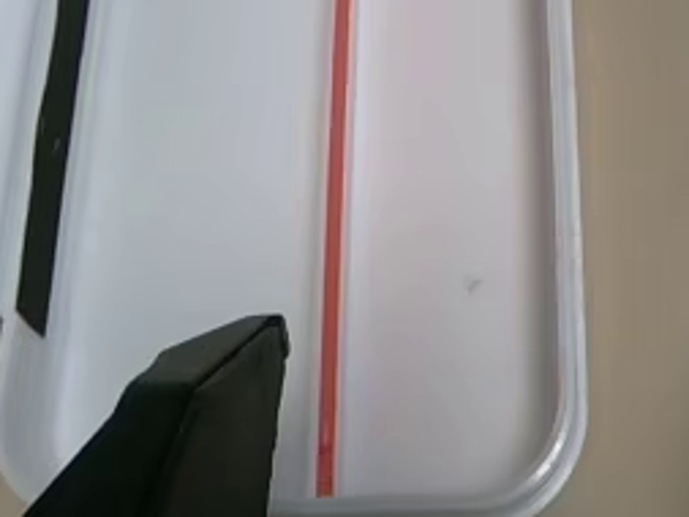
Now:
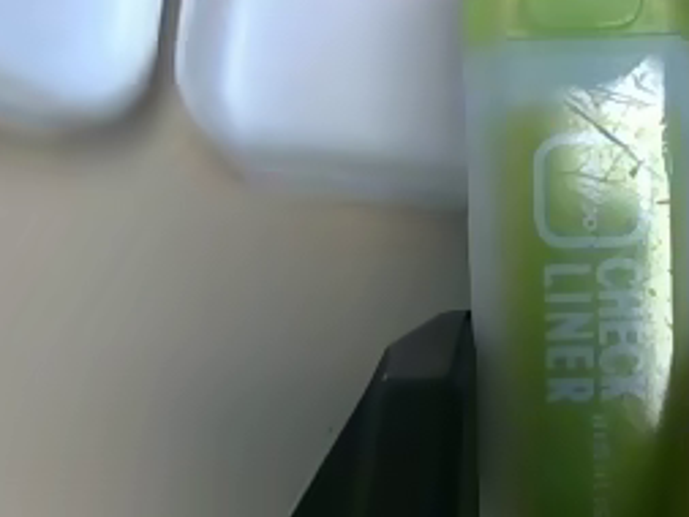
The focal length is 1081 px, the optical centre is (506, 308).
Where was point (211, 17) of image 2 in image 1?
[33, 366]
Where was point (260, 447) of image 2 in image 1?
out of view
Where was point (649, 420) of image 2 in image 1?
out of view
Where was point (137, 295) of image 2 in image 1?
out of view
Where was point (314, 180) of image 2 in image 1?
out of view
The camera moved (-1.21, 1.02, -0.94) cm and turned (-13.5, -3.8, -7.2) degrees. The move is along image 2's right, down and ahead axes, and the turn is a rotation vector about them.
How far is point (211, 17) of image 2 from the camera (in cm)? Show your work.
In image 1: (33, 366)
Lens distortion: small
Corrected for the turn = (33, 366) rotated by (13.5, 3.8, 7.2) degrees = (120, 56)
Parallax in x = 120 − 211 = -91 px
Pixels from centre = 120 − 506 = -386 px
Depth = (focal length × move right − pixels from centre × move ahead) ÷ parallax = (1081 × (-1.21) − (-386) × (-0.94)) ÷ (-91) = (-1308.01 − 362.84) ÷ (-91) = -1670.85 ÷ (-91) = 18.4 cm
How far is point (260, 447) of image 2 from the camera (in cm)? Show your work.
In image 1: out of view, so can't triangulate
Estimated depth ≈ 16.9 cm
